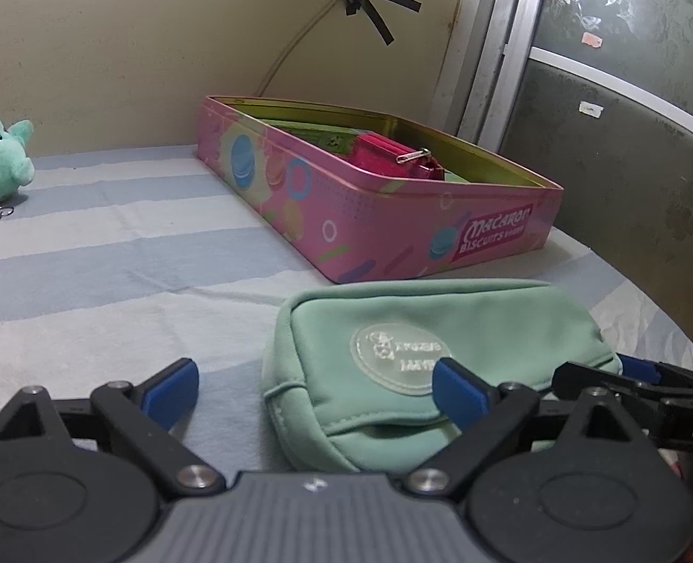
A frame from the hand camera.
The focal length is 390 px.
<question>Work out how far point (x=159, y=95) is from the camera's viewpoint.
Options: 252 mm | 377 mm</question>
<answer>377 mm</answer>
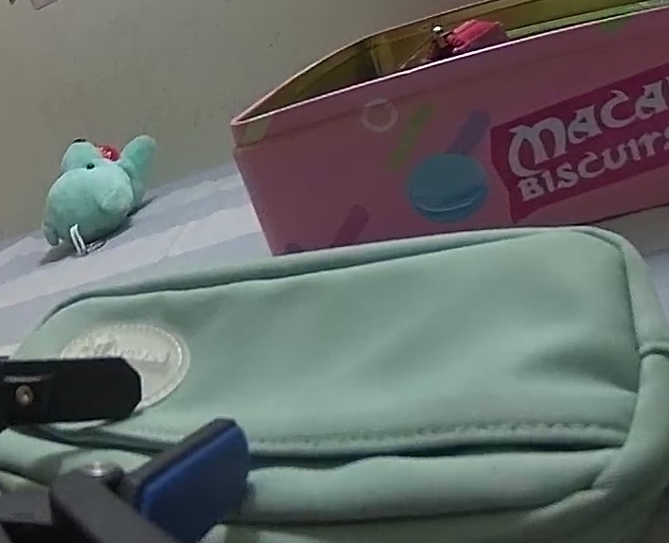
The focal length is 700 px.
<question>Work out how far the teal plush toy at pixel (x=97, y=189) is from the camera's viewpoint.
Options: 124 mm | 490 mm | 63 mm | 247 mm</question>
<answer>490 mm</answer>
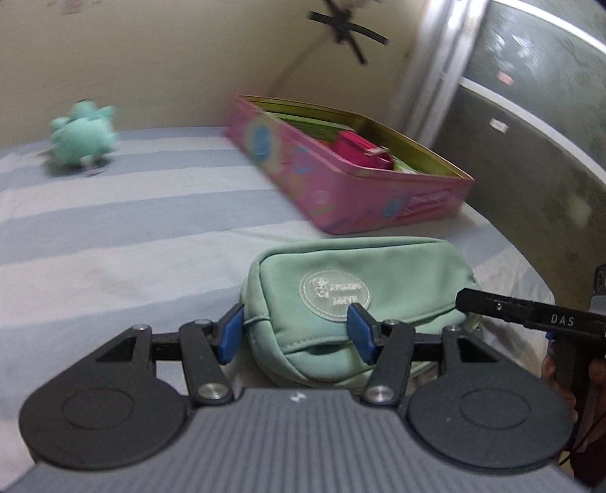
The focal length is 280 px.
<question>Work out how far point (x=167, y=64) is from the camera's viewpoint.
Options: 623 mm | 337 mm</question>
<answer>337 mm</answer>
